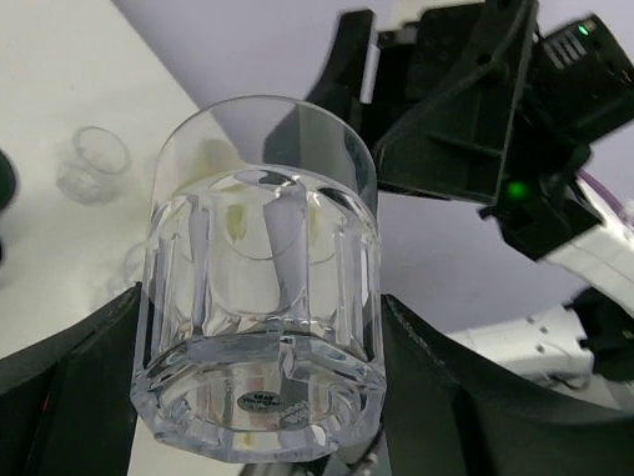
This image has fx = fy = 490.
Depth to the spot at pixel (78, 257), please.
(1) 0.305 m
(2) 1.413 m
(3) 0.508 m
(4) 0.847 m

3

Who's farther from the camera here, the spot at pixel (275, 466) or the spot at pixel (362, 79)?
(1) the spot at pixel (275, 466)
(2) the spot at pixel (362, 79)

1

How far is the spot at pixel (362, 79) from the spot at pixel (454, 414)?
(1) 0.150 m
(2) 0.223 m

2

Determine whether the spot at pixel (454, 414) is located at a distance greater than 0.044 m from the camera.
(1) Yes
(2) No

1

Please compute the straight-line distance between the spot at pixel (595, 38) and the spot at pixel (275, 466).
(1) 0.512 m
(2) 0.323 m

1

For this image, determine the depth of the spot at pixel (353, 29).
(1) 0.389 m
(2) 0.548 m
(3) 0.772 m
(4) 0.276 m

4

What's the depth of the spot at pixel (593, 34) in this frame?
(1) 0.284 m
(2) 0.462 m

1

